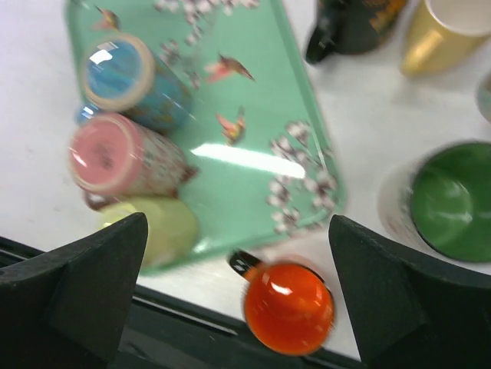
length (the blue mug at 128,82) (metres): 0.125
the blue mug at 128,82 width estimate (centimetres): 7.8
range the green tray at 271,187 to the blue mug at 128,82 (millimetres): 201
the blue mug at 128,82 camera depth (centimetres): 30.3
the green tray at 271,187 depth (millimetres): 380
